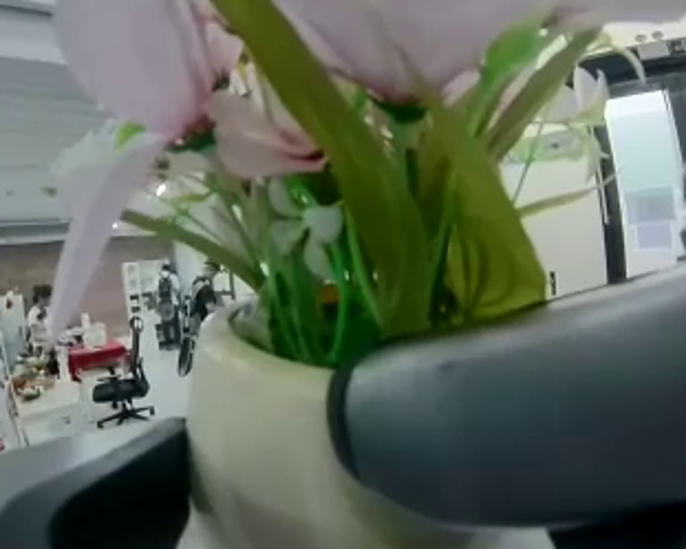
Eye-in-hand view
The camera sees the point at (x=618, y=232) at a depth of 223 cm.
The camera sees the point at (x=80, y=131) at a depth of 240 cm.
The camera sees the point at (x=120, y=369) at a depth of 330 cm.
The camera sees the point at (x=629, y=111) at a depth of 204 cm.
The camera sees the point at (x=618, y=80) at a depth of 201 cm.
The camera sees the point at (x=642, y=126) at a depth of 200 cm.
